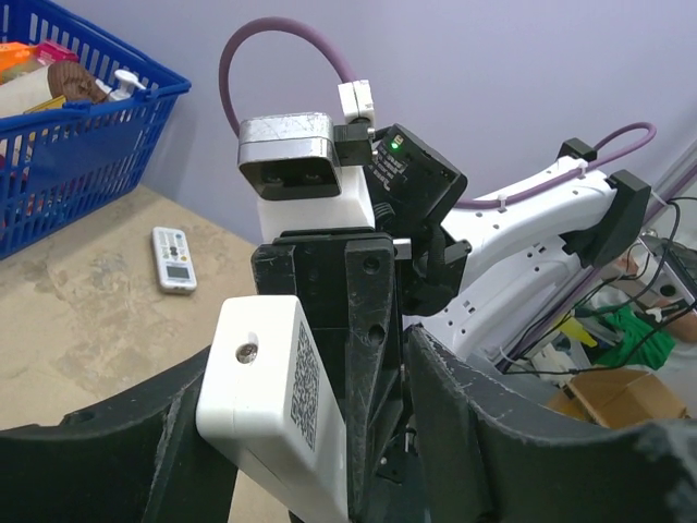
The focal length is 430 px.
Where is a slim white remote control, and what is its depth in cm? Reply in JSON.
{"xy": [172, 256], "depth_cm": 61.5}
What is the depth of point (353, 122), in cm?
19.5
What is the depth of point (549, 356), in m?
0.974
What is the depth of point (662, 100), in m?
0.615
